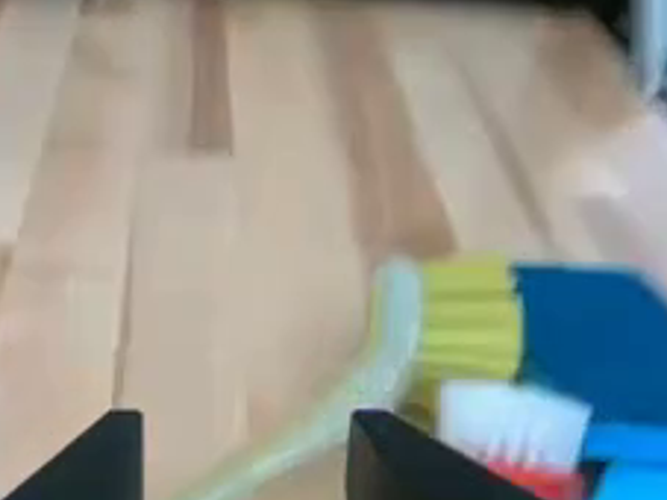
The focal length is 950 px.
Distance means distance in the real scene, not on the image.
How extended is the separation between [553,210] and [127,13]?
281 mm

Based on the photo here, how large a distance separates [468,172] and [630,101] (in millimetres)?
140

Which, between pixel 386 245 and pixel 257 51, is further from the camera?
pixel 257 51

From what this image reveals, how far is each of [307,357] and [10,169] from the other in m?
0.168

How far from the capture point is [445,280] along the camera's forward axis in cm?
33.2

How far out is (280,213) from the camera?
0.410 metres

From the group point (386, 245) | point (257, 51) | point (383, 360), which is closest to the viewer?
point (383, 360)

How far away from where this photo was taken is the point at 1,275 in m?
0.346

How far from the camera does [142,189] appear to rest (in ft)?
1.344

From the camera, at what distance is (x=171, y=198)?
0.406 m

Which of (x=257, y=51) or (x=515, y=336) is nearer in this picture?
(x=515, y=336)

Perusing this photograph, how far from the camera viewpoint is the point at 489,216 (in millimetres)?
433

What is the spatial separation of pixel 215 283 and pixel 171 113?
13.8 cm

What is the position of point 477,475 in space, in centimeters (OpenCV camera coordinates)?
(1.3, 2.1, 9.0)

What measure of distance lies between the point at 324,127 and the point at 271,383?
19.1 centimetres

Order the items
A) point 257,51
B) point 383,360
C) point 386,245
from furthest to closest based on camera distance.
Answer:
point 257,51, point 386,245, point 383,360

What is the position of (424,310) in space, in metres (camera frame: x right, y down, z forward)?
(0.028, 0.020, 0.321)

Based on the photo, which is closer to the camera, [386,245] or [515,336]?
[515,336]

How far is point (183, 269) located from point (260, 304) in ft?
0.114

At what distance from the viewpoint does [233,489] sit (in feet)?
0.900

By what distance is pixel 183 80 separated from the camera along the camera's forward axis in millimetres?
503

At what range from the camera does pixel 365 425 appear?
0.103 meters

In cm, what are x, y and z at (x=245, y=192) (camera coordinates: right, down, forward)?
(-4.0, -2.5, 42.0)
